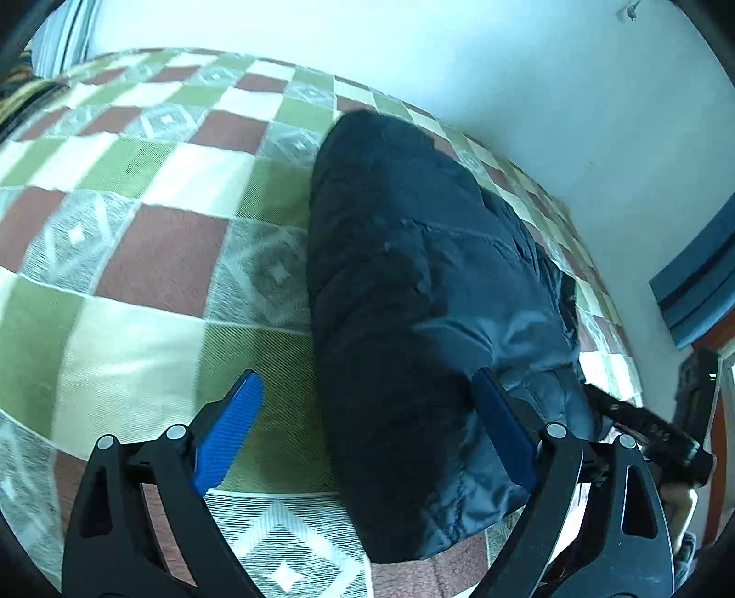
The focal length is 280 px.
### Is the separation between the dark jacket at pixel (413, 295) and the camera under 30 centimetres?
yes

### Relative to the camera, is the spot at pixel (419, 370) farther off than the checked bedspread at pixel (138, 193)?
no

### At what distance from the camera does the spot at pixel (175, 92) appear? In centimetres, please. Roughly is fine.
29 centimetres

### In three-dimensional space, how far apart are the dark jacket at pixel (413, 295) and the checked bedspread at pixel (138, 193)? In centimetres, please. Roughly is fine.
26 centimetres

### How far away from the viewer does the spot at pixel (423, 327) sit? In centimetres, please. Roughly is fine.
13 centimetres

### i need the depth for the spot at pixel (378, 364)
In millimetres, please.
128 millimetres

